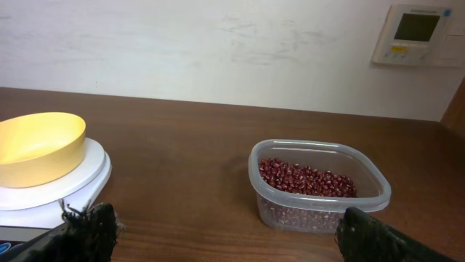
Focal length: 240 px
(1) In this photo, is the gripper on the left or the right side of the white scale at pixel (31, 211)?
Solution: Right
(2) Which way, right or left, should the pale-yellow bowl at pixel (42, 137) be shifted to be centred horizontally in the image?
Solution: Right
(3) Which way in the image, up or down, should the robot move the pale-yellow bowl at pixel (42, 137) to put it at the white scale at pixel (31, 211)?
Solution: Down
